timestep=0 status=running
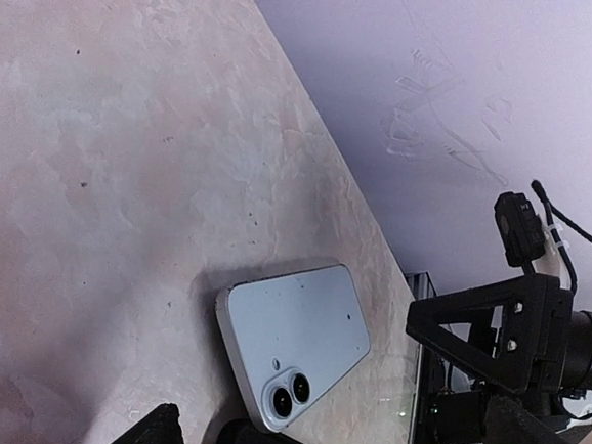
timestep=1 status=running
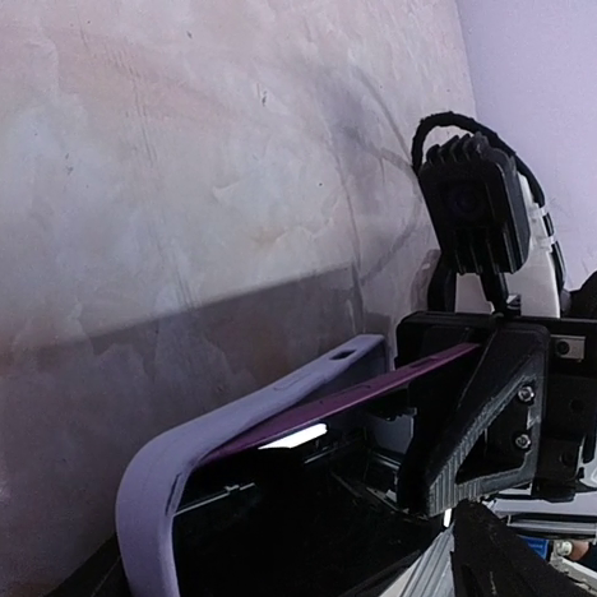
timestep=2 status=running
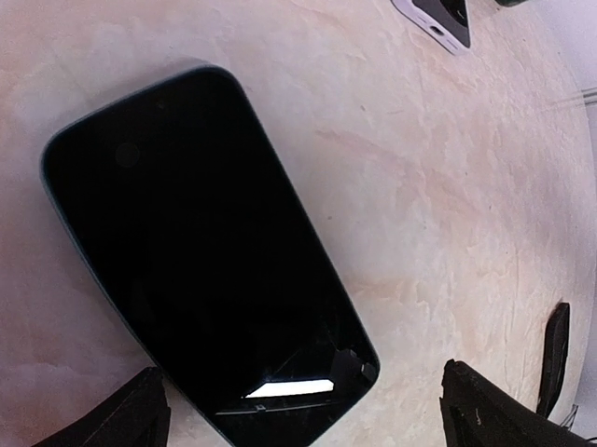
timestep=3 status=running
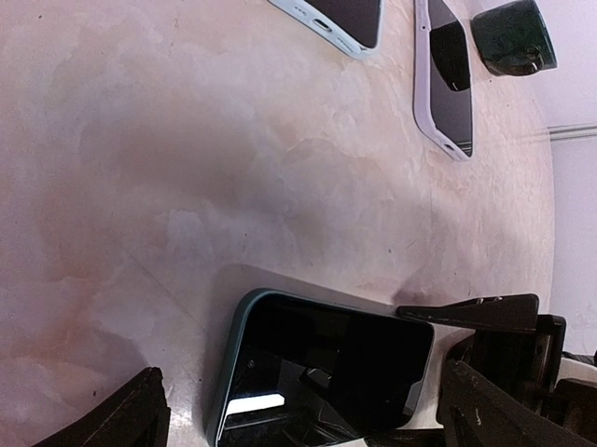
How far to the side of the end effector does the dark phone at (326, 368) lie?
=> 1.1 centimetres right
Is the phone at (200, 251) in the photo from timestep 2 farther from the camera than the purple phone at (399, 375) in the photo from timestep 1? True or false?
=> False
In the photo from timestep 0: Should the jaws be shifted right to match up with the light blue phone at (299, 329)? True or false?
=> False
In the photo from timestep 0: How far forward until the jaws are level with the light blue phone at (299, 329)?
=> 8.8 centimetres
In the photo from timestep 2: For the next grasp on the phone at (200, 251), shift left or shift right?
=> Left
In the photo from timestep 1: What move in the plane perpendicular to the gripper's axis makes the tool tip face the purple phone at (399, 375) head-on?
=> 2.6 centimetres right, 1.5 centimetres up
